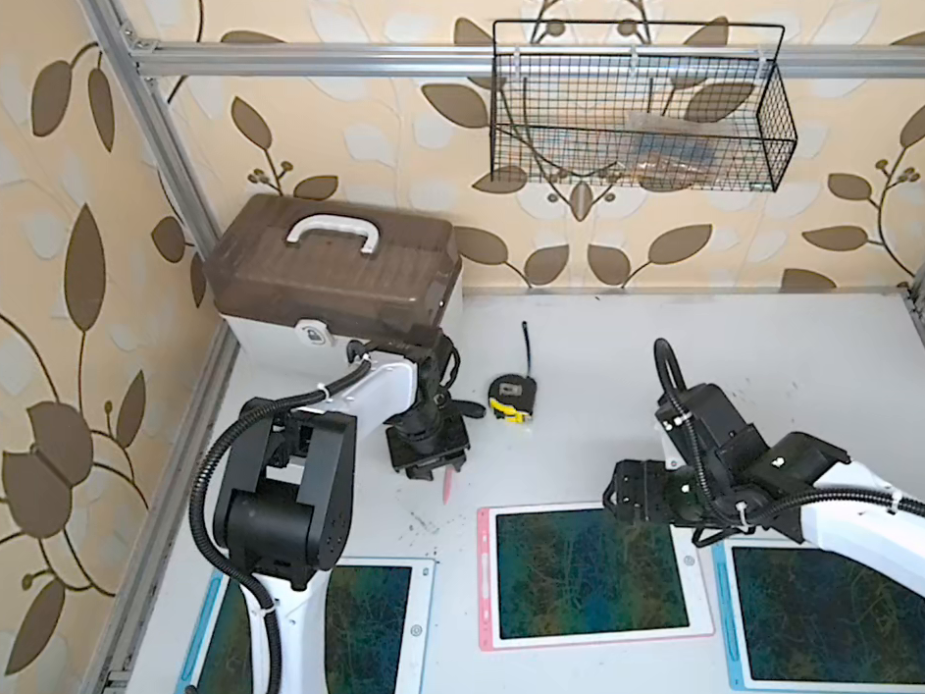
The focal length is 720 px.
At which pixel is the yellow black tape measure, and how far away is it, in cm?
(512, 399), 107.1 cm
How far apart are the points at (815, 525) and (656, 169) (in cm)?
48.4
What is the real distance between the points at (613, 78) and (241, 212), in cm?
55.6
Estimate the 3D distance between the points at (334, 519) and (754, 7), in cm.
78.2
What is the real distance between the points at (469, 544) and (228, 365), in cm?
51.5
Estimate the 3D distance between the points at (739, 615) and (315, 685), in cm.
50.2
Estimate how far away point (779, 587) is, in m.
0.904
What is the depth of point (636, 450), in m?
1.043
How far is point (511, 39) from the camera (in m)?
0.923
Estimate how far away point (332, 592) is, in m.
0.905
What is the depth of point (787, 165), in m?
0.865
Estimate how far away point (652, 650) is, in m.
0.869
